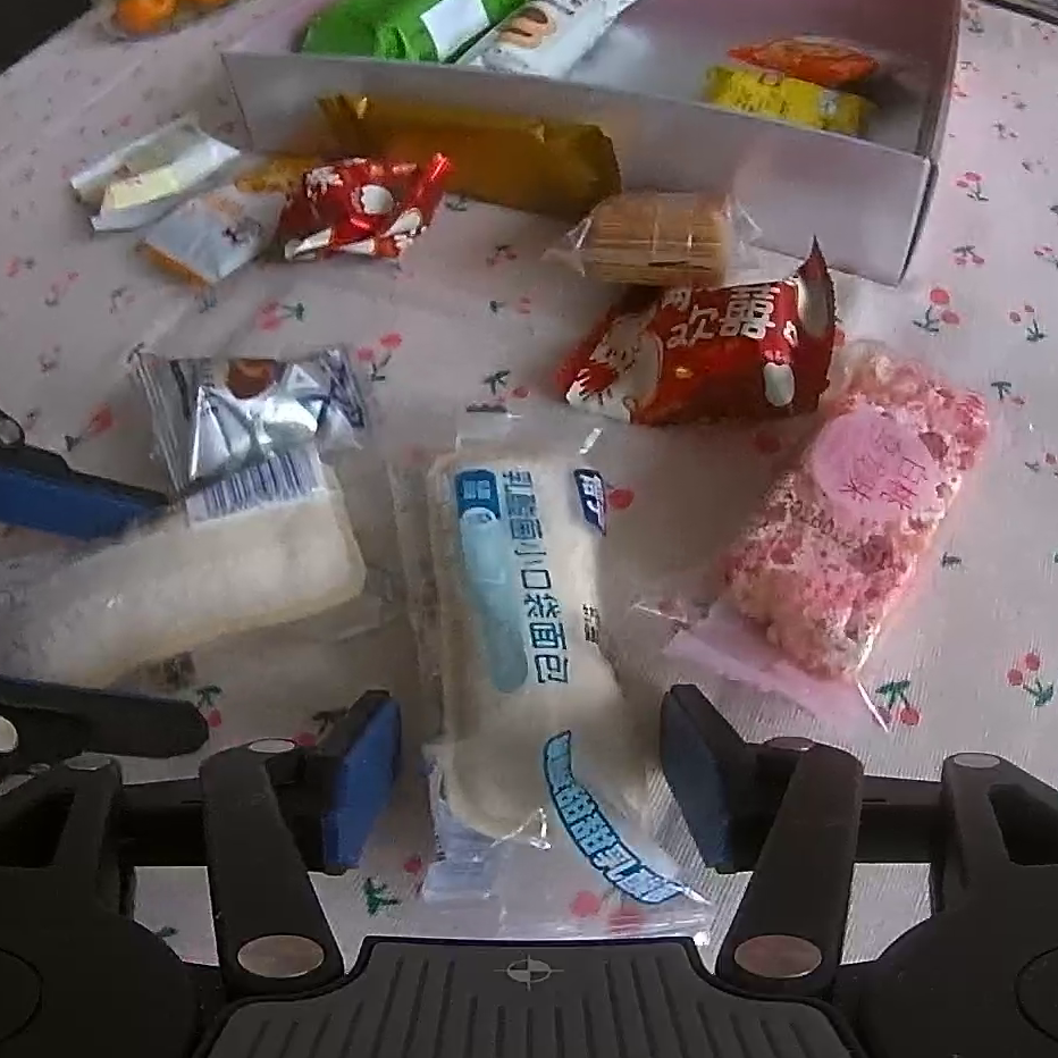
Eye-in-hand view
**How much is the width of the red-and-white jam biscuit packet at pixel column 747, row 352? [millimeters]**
I'd put it at 33 millimeters.

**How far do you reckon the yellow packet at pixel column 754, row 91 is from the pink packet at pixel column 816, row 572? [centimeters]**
Approximately 18.0 centimeters.

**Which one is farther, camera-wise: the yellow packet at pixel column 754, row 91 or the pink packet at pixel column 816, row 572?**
Farther: the yellow packet

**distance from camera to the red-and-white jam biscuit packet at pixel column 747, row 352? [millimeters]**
Roughly 179 millimeters from the viewpoint.

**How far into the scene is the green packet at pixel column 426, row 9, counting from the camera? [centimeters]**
Maybe 28.2 centimeters.

